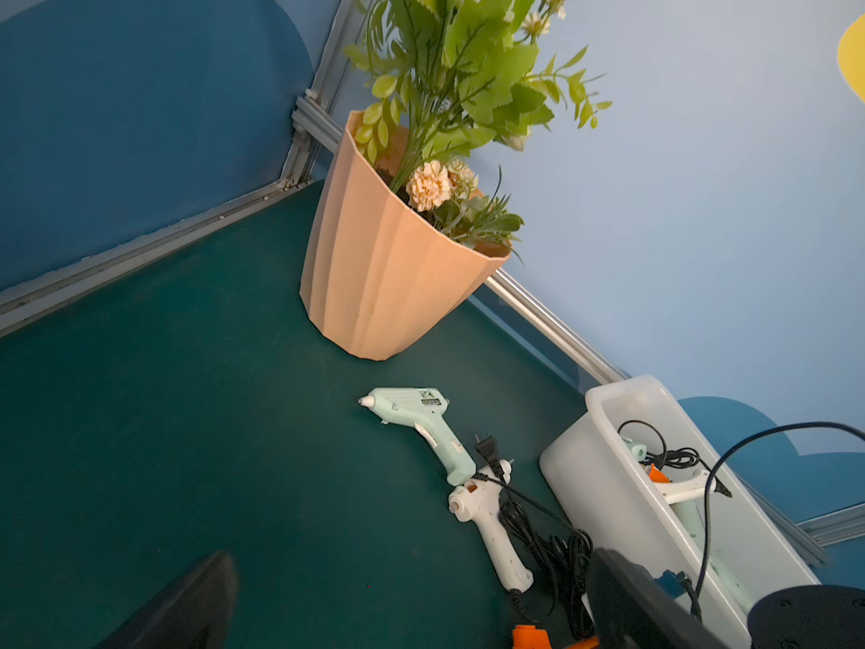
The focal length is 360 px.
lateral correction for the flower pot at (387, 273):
0.024 meters to the left
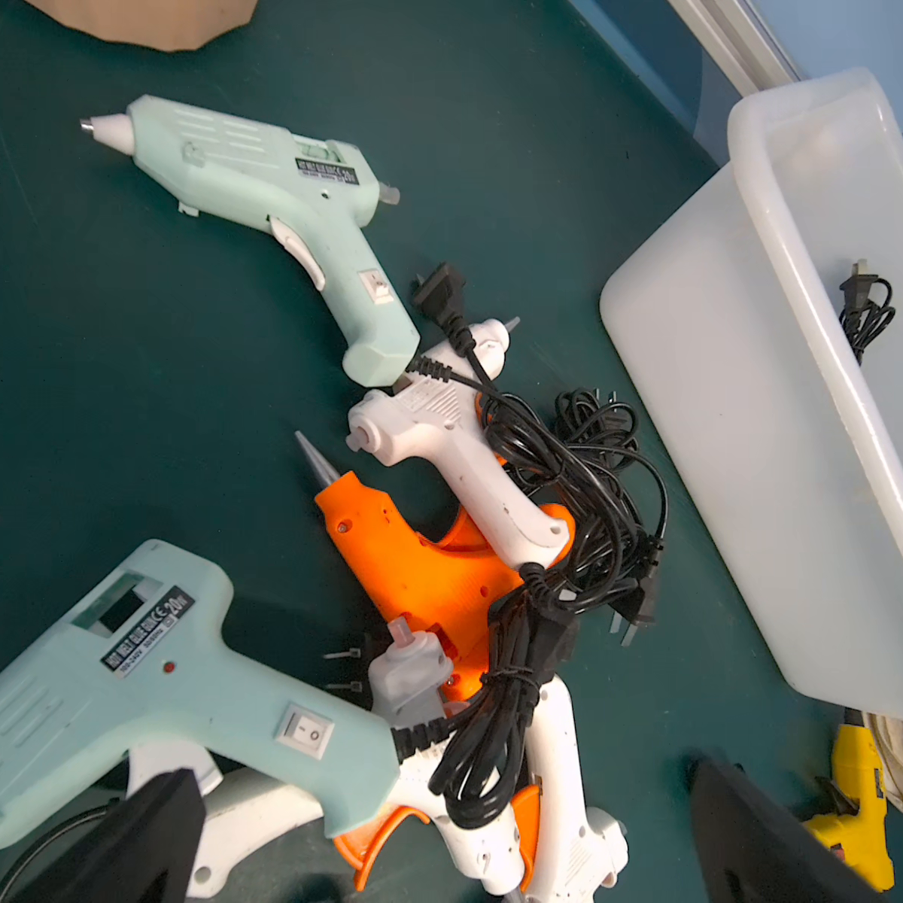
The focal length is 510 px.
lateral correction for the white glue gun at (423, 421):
0.012 meters to the left
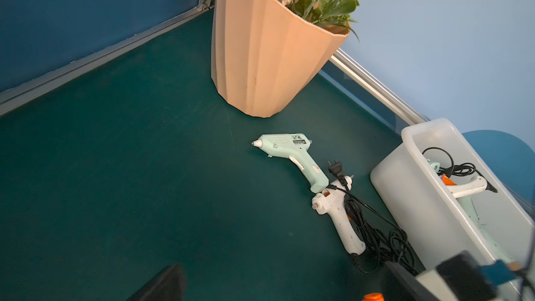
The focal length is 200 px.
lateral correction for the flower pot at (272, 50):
0.016 meters to the left
